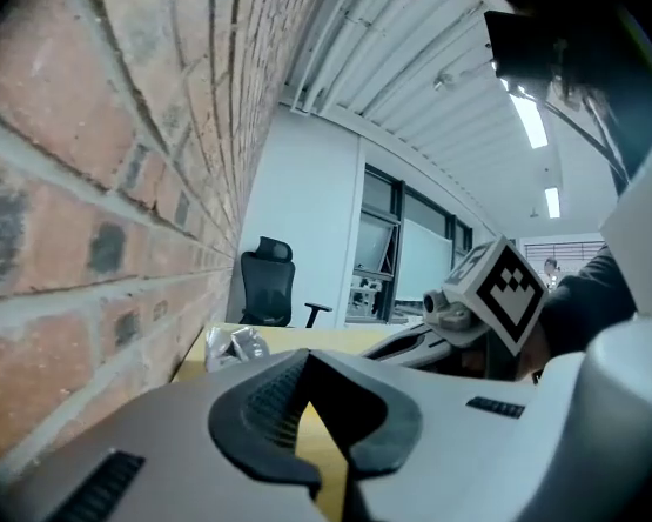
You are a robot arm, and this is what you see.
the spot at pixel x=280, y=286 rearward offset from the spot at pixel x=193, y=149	1.21 m
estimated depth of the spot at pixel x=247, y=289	1.14 m
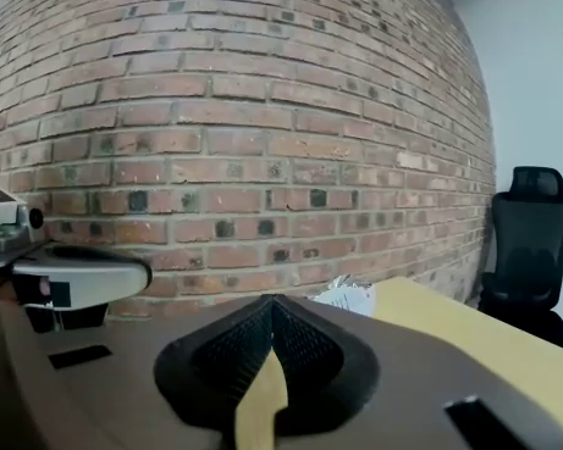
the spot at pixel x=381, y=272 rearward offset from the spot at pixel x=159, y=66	0.26 m
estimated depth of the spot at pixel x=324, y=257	0.44 m
